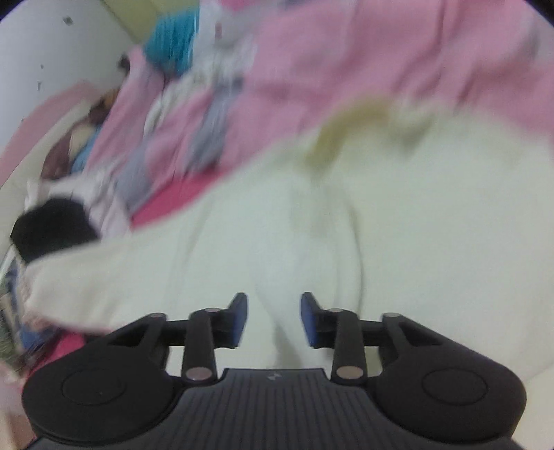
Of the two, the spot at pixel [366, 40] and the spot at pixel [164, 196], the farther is the spot at pixel [164, 196].
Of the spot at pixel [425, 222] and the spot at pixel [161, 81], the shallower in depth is the spot at pixel [425, 222].
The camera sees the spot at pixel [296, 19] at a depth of 30.0 centimeters.
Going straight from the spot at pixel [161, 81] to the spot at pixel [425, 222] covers 87.4 centimeters.
